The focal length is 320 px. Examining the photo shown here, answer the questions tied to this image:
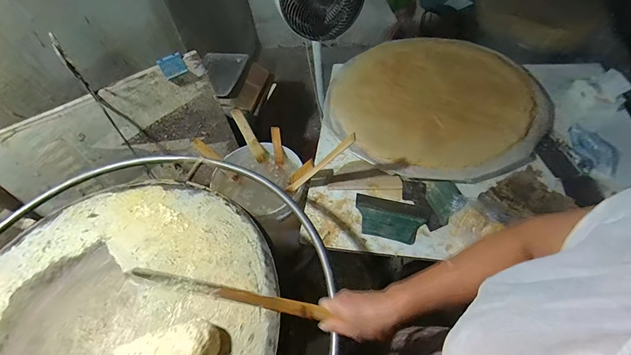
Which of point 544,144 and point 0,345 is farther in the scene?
point 544,144

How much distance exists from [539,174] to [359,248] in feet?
1.780

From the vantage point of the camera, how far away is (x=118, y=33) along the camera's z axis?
1.223 metres

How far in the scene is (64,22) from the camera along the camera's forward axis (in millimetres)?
1034

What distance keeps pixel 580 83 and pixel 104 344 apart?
1365 mm

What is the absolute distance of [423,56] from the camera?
1.179 m

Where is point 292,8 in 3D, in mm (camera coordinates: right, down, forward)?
(-78, -559, 1057)

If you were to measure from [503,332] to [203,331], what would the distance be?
0.421 meters

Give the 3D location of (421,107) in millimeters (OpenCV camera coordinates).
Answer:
(334, -220, 1006)

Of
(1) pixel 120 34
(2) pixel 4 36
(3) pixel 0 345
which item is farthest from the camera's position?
(1) pixel 120 34

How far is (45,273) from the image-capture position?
63.0cm

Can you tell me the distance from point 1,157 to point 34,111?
21.5cm

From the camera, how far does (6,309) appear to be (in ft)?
1.948

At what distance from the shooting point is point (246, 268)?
23.59 inches

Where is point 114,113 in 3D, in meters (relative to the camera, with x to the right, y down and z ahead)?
(-0.560, -0.179, 0.891)

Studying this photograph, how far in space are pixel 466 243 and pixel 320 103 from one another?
38.18 inches

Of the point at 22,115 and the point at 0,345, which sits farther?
the point at 22,115

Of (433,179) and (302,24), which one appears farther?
(302,24)

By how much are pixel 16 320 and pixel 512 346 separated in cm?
77.6

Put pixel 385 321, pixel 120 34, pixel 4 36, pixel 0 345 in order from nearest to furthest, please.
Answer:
pixel 385 321
pixel 0 345
pixel 4 36
pixel 120 34

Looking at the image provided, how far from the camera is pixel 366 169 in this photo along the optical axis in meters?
0.938

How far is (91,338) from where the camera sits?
54.9 cm

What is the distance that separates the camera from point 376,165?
927 millimetres
